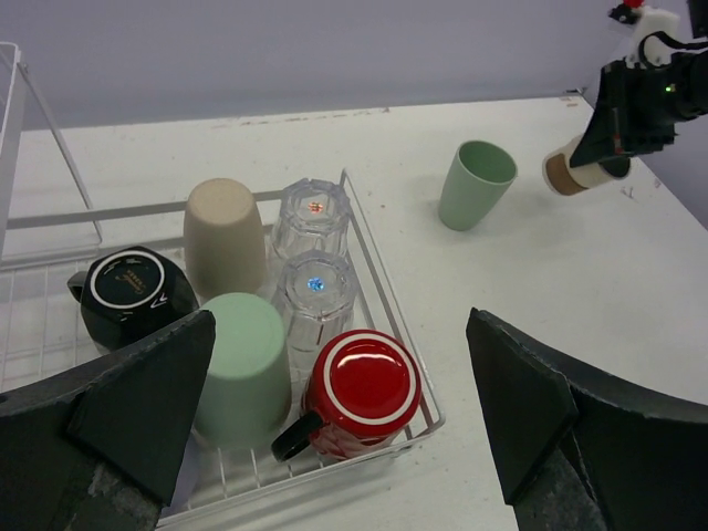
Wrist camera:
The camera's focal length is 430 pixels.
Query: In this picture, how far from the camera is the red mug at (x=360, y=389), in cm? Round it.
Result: 31 cm
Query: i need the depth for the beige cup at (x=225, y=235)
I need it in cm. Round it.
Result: 34 cm
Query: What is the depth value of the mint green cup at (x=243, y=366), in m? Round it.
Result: 0.26 m
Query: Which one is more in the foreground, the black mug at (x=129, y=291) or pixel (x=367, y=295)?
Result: the black mug at (x=129, y=291)
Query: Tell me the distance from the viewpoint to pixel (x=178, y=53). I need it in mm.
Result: 566 mm
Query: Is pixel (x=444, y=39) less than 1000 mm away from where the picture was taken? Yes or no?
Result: yes
